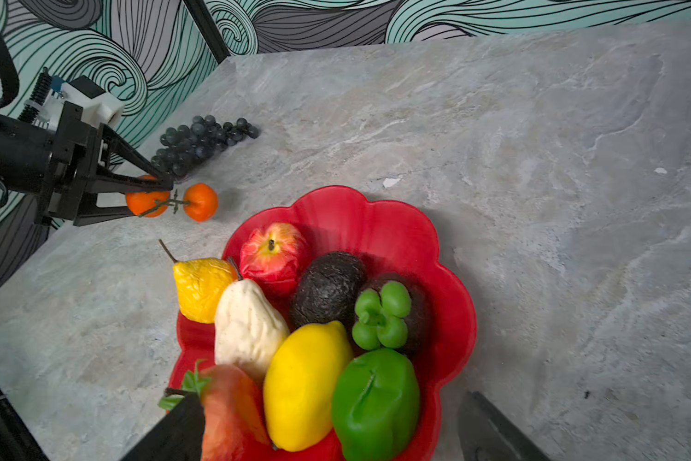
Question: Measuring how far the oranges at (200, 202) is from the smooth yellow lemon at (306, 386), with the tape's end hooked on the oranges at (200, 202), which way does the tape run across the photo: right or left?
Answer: right

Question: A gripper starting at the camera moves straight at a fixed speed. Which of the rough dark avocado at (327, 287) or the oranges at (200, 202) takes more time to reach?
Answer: the oranges

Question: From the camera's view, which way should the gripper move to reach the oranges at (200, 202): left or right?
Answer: left

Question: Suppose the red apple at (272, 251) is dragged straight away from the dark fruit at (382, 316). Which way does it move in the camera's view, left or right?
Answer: left

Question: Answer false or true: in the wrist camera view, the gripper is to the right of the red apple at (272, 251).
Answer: true

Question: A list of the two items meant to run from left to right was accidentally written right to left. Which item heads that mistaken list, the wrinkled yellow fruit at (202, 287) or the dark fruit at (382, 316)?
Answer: the dark fruit

